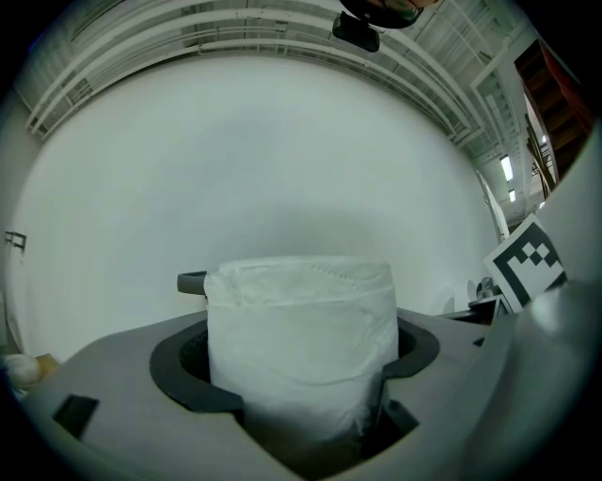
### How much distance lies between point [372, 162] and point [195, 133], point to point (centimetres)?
About 58.5 cm

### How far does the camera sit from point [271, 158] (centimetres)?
About 34.7 cm

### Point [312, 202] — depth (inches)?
About 13.1 in

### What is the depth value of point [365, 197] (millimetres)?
About 375 mm

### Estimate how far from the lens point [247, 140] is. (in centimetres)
About 34.9 cm

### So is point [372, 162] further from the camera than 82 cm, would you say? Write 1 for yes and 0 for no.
0

